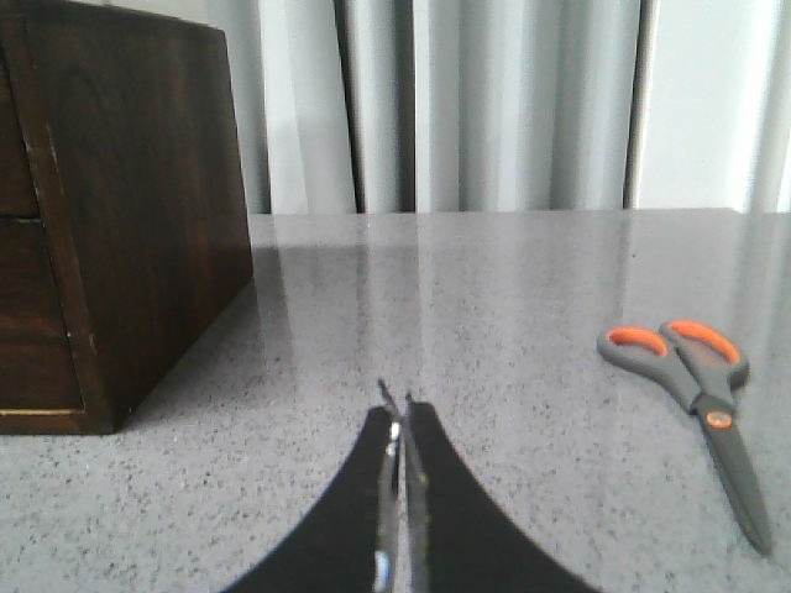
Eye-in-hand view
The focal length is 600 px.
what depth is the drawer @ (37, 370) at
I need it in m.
0.298

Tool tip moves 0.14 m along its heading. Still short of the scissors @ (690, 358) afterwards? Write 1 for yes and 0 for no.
1

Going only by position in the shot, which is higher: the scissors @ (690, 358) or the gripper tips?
the scissors @ (690, 358)

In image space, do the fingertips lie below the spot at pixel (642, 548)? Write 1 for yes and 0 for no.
0

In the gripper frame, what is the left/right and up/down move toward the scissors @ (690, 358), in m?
right 0.168, down 0.092

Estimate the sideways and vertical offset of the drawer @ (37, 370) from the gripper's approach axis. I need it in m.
left 0.175, down 0.073

